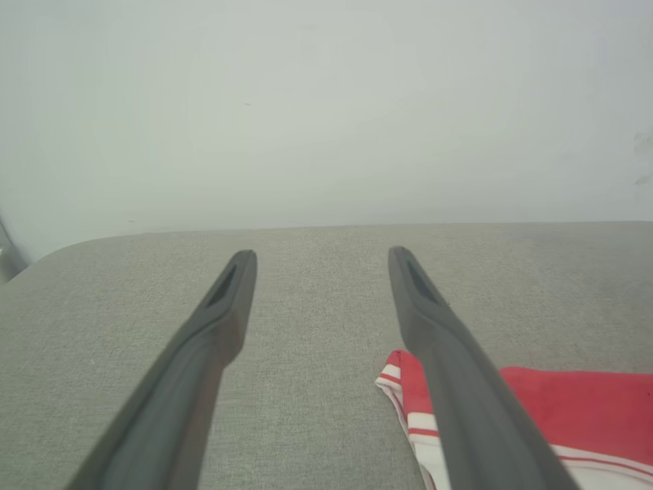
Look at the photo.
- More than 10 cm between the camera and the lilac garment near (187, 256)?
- I can't answer that: there isn't a lilac garment in the photo.
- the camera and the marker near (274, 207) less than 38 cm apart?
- I can't find the marker in this picture.
